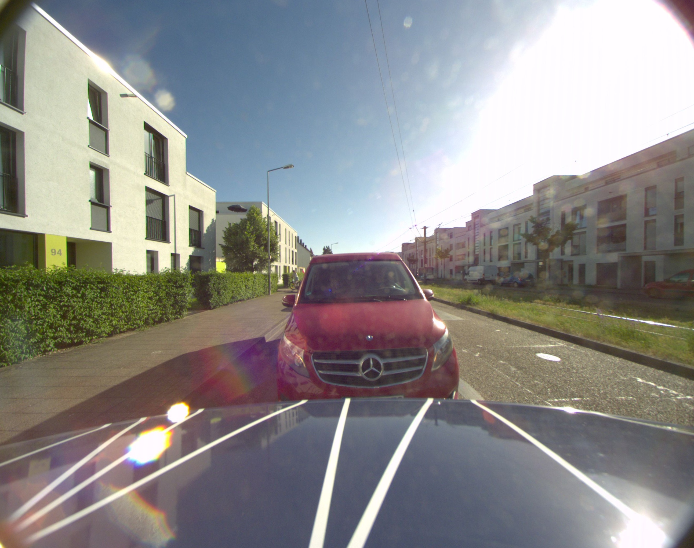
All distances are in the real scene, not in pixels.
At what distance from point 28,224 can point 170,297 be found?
431 cm

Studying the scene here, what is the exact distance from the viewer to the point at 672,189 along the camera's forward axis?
61.9 ft

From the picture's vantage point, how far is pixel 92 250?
921cm

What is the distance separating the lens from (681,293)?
12.8 meters

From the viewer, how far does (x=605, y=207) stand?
24425 mm

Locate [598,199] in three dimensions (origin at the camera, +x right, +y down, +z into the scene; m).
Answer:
(25.20, -7.41, 24.38)

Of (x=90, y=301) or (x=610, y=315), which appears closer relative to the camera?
(x=90, y=301)

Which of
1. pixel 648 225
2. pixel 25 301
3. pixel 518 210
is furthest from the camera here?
pixel 518 210

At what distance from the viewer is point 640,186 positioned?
68.7 ft

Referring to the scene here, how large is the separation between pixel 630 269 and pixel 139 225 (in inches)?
1303

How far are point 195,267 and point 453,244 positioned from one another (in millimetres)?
57038

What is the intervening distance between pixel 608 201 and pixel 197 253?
36.5m

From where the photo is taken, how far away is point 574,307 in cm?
1050

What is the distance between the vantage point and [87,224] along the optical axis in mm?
8433

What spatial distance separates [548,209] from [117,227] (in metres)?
42.6

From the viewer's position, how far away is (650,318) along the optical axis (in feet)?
26.7

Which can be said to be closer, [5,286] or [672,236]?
[5,286]

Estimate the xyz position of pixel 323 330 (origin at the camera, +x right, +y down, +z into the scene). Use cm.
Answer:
(-24, 59, 251)

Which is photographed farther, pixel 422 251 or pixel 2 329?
pixel 422 251

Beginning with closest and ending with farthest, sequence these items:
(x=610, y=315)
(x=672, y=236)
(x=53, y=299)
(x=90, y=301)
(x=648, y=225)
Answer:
(x=53, y=299) → (x=90, y=301) → (x=610, y=315) → (x=672, y=236) → (x=648, y=225)

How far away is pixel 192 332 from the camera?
6.62m

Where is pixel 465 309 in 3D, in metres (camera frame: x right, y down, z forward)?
(4.57, 1.40, 9.37)

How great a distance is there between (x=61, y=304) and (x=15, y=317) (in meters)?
0.66
